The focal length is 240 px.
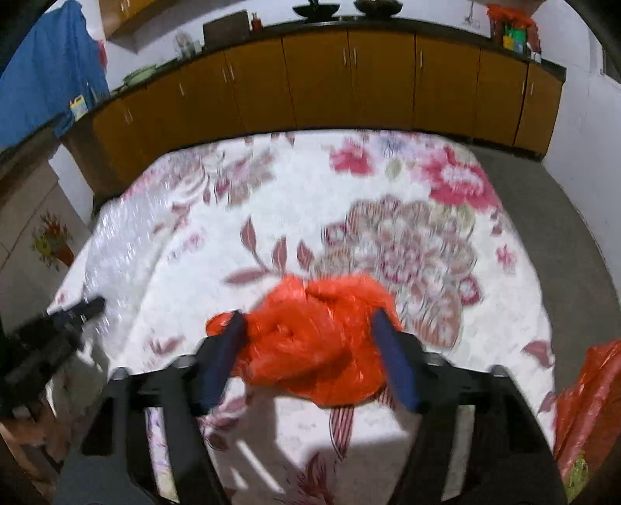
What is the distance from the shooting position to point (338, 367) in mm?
96

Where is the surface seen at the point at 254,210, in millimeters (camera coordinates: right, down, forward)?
(-53, -40, 222)

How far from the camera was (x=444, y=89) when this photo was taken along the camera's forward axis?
3.274 ft

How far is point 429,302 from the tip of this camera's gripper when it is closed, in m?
0.077

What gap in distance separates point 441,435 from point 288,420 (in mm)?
92

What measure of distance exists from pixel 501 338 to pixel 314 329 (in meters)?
0.125

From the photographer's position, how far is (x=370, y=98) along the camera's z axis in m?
1.176

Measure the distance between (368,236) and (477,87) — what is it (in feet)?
5.079

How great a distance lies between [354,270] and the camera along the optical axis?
16.3cm

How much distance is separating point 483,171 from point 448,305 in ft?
0.688

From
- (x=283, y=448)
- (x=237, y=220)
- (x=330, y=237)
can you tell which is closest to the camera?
(x=283, y=448)

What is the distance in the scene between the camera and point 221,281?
173 mm

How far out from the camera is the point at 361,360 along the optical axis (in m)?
0.097

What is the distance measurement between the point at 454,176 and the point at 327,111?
133.6 centimetres

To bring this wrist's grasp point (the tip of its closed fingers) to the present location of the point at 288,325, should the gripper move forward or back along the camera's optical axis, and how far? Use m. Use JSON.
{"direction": "back", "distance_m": 0.032}

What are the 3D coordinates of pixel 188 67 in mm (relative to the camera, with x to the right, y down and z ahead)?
(-822, -1246, 1085)

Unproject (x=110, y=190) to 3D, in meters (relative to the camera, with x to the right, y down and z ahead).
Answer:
(-1.536, -0.472, 1.308)

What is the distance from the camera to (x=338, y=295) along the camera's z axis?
11.4 centimetres

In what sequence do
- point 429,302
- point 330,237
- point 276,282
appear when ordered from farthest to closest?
1. point 330,237
2. point 276,282
3. point 429,302

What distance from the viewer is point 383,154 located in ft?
0.828

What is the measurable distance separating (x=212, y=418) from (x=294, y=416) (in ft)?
0.165

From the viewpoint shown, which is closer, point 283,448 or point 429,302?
point 283,448

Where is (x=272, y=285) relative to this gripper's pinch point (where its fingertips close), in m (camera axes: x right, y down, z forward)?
(-0.027, -0.013, 0.035)

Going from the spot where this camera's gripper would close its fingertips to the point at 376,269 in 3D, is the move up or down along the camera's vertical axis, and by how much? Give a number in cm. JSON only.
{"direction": "up", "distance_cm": 2.4}

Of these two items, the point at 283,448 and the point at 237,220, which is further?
the point at 237,220

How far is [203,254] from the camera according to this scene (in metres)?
0.194
